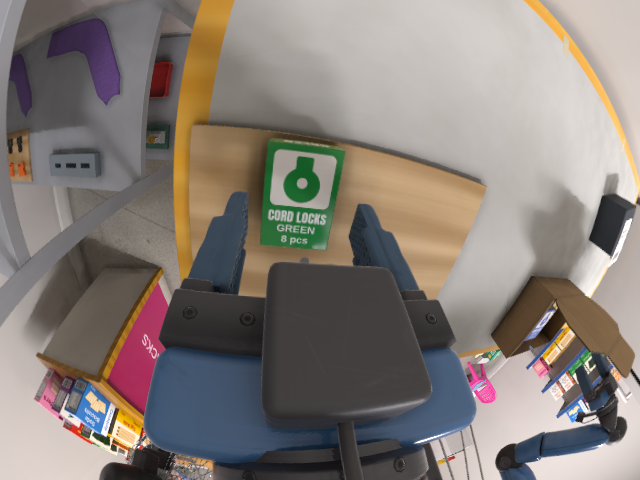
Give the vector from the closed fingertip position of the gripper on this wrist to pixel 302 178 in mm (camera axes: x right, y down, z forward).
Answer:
(0, -26, 3)

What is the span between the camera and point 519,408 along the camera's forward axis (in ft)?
5.488

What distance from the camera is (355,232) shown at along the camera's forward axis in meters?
0.155

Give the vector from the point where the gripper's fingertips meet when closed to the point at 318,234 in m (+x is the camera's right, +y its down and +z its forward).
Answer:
(0.011, 0.012, 0.026)

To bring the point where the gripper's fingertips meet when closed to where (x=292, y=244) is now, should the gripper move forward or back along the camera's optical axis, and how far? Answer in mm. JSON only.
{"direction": "forward", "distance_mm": 27}

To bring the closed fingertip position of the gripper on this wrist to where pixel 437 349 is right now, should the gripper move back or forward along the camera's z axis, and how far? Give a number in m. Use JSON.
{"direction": "back", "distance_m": 0.090}

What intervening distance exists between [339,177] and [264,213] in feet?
0.192

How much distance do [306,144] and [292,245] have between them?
7.6 cm

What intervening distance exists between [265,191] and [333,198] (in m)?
0.048

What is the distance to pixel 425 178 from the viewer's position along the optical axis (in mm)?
197

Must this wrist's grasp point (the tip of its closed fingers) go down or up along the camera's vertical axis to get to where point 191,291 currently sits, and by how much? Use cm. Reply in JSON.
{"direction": "down", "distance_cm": 3.2}

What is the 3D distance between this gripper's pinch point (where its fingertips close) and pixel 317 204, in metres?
0.020

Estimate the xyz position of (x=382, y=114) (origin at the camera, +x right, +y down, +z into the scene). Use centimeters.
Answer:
(5.1, -10.2, 17.5)

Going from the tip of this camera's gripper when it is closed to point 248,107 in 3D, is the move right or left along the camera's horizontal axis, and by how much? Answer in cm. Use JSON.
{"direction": "left", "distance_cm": 4.3}

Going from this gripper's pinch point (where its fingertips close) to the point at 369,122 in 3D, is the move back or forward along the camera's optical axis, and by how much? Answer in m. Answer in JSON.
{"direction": "forward", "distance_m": 0.021}

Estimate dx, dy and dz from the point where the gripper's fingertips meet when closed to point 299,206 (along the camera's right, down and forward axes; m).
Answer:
(-0.002, -0.008, 0.013)

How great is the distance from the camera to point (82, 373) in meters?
0.462

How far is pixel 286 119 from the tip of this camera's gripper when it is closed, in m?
0.079

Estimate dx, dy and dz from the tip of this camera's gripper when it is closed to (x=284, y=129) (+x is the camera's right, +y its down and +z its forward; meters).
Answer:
(-0.016, -0.070, 0.017)

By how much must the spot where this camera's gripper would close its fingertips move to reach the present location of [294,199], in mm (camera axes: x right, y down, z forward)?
(-6, -12, 10)
